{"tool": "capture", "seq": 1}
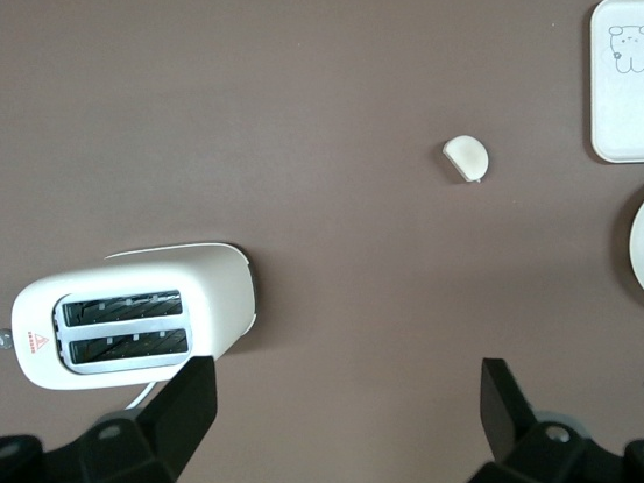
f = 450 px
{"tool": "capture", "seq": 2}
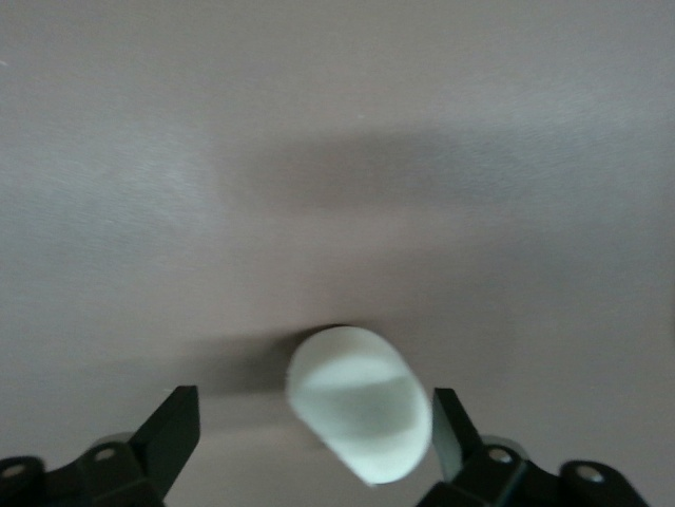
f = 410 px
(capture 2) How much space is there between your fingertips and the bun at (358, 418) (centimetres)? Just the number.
1.9

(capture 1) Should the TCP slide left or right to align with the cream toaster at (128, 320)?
left

